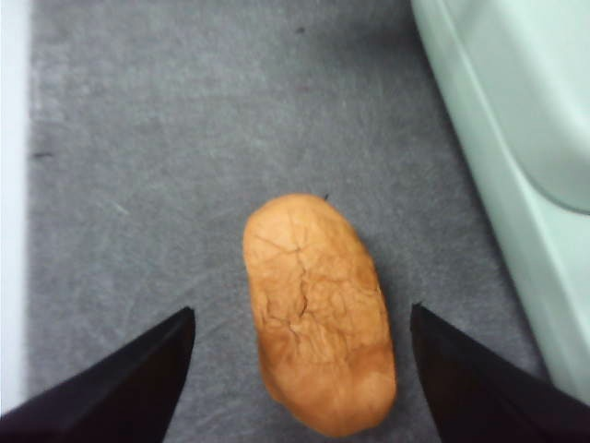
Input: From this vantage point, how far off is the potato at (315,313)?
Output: About 14.4 cm.
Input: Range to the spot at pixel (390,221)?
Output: About 20.8 cm.
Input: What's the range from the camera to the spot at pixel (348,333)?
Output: About 14.2 cm.
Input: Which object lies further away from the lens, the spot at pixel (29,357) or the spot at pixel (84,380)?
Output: The spot at pixel (29,357).
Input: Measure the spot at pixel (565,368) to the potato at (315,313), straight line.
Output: About 9.2 cm.
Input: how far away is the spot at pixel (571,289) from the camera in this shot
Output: About 14.4 cm.
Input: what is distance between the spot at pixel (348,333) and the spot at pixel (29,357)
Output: About 13.4 cm.
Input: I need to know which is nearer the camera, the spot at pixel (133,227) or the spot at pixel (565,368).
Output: The spot at pixel (565,368).
